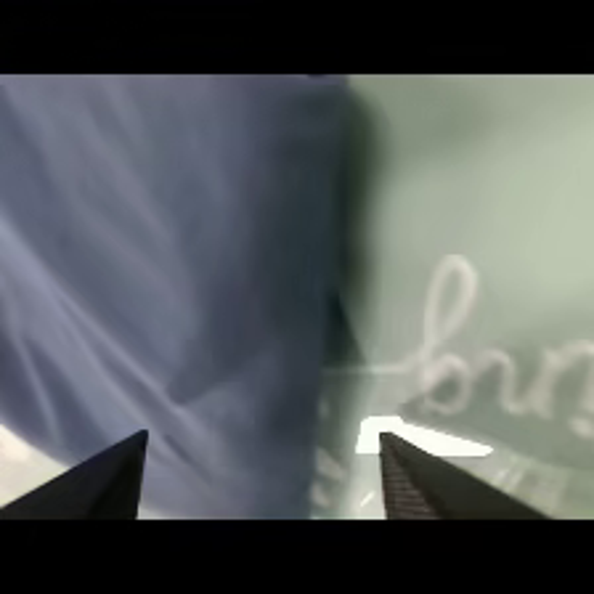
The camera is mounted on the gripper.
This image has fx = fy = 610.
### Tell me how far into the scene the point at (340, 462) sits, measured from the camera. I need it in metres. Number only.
0.207

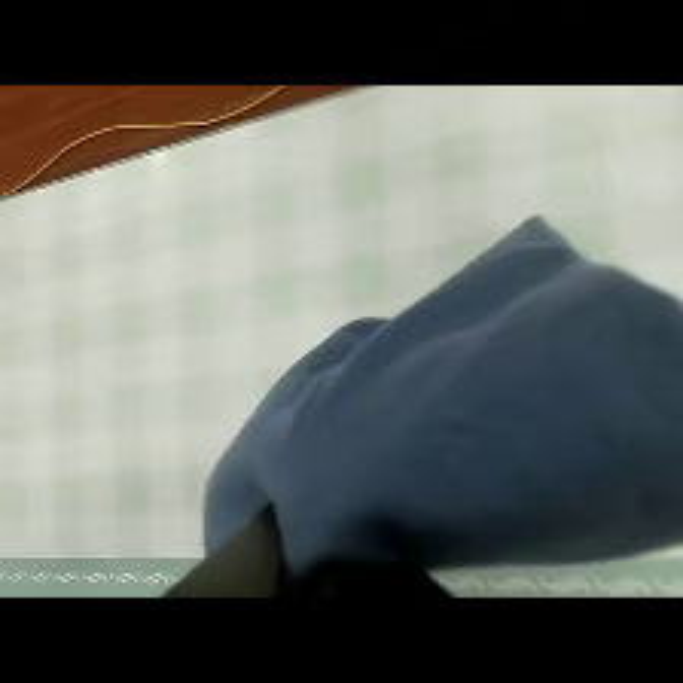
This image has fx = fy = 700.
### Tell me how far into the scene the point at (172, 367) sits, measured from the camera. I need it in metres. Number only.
0.632

